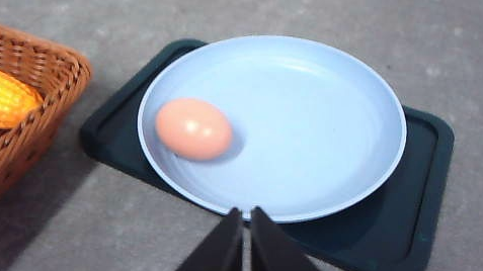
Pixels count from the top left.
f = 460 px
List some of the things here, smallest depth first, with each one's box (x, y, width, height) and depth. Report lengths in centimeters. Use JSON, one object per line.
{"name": "pink egg", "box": [155, 98, 78, 63], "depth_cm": 31.3}
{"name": "light blue plate", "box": [138, 35, 268, 187], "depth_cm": 36.2}

